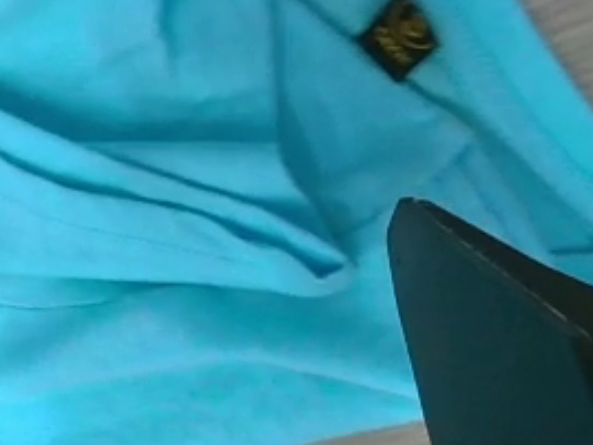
closer to camera (pixel (368, 60) vs pixel (543, 408)): pixel (543, 408)
closer to camera (the small label at (399, 34) vs pixel (160, 335)): small label at (399, 34)
estimated depth of pixel (87, 116) (centimetres): 24
pixel (191, 302) depth value (centimetres): 25
pixel (262, 176) depth (from camera) (centimetres): 22
pixel (525, 180) depth estimate (centimetres): 23
dist pixel (543, 408) to the small label at (399, 34) (centimetres): 13
